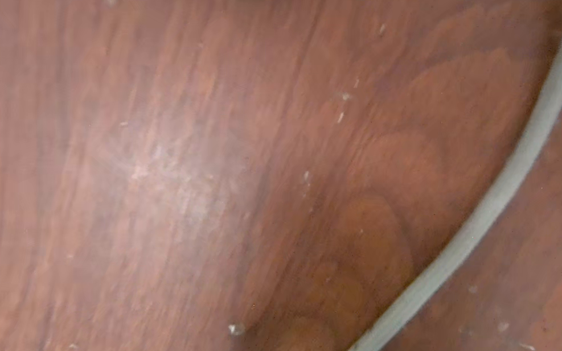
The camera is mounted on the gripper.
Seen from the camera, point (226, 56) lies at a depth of 3.5 inches.
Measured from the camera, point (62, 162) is 3.9 inches away.
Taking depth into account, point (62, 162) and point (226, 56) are 1.8 inches apart.
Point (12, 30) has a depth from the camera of 3.7 inches.
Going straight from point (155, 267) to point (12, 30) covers 2.3 inches.
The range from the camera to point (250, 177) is 3.7 inches.
